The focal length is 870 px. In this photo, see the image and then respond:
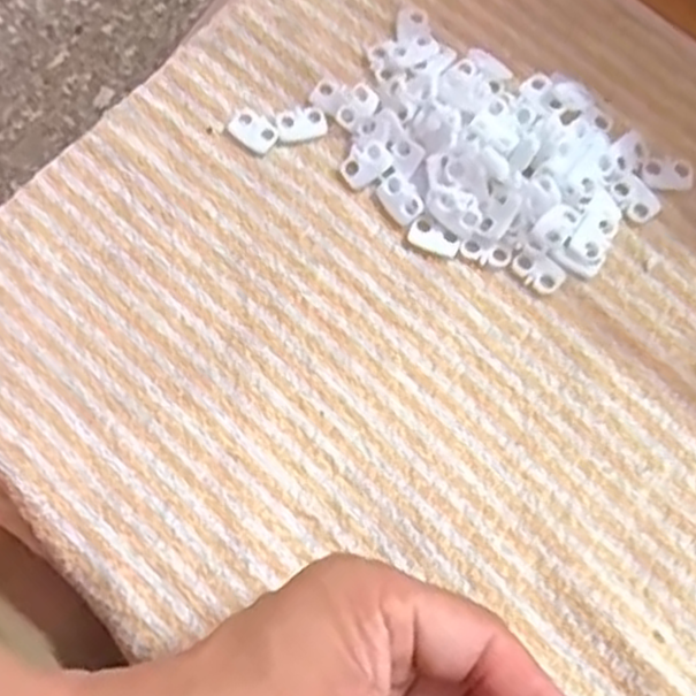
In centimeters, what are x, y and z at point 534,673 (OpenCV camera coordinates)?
(4.9, 8.6, 23.4)

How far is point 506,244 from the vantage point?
30.8 centimetres

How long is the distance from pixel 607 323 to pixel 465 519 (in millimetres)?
84

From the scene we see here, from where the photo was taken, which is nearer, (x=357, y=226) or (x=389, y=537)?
(x=389, y=537)

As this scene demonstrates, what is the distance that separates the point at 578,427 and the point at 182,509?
13.5cm

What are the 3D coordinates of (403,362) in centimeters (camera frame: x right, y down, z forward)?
(1.9, 0.5, 30.2)

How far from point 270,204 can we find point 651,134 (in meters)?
0.14

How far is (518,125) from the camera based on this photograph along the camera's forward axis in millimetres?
316

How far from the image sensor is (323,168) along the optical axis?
0.32m

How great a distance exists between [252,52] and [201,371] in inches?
5.01

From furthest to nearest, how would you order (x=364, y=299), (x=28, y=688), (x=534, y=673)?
(x=364, y=299), (x=534, y=673), (x=28, y=688)

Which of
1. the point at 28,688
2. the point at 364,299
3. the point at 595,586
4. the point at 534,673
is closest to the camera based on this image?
the point at 28,688

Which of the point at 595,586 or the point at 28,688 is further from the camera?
the point at 595,586

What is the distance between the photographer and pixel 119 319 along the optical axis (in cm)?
30.6

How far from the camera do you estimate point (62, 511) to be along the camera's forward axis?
28.8cm

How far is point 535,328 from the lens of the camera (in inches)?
12.01

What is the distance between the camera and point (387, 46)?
1.087ft

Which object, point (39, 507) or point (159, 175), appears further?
point (159, 175)

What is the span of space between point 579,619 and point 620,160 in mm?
159

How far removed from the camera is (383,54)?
0.33 meters

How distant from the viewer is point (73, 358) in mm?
302

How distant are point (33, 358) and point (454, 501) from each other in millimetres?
153

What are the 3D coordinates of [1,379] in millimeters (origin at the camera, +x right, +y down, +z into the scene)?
(-121, 11, 301)
